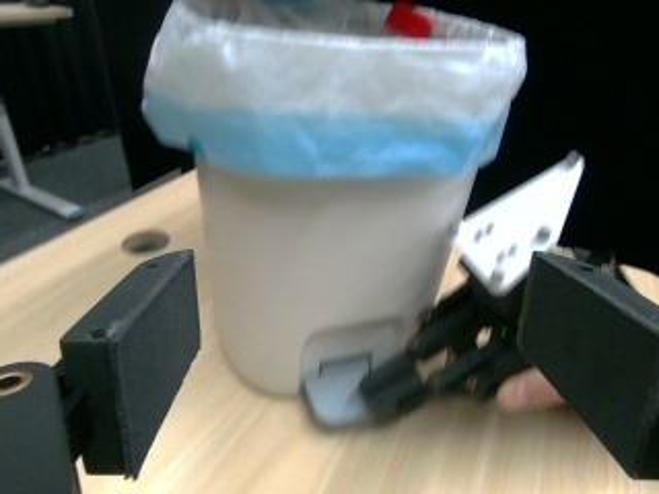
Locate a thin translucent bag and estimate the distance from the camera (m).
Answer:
(328,93), 0.192 m

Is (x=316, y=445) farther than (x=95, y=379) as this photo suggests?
Yes

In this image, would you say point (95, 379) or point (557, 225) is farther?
point (557, 225)

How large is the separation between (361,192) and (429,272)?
88 millimetres

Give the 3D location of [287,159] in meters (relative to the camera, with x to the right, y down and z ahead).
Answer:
(-0.020, -0.041, 0.208)

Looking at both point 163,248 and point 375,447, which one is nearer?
point 375,447

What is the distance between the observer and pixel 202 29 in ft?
0.617

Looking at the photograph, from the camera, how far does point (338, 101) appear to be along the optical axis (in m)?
0.194

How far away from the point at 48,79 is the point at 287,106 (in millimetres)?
2552

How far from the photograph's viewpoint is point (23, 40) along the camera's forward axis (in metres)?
2.037

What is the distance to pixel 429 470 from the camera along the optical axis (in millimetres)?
287

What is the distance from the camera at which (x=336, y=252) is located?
252mm

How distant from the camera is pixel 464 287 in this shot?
303 mm

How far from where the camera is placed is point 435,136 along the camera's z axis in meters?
0.212

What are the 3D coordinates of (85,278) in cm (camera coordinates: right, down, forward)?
(-23.3, 3.0, 42.1)

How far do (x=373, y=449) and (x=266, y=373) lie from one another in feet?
0.290

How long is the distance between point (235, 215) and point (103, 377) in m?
0.187

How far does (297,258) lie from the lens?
25.3 centimetres
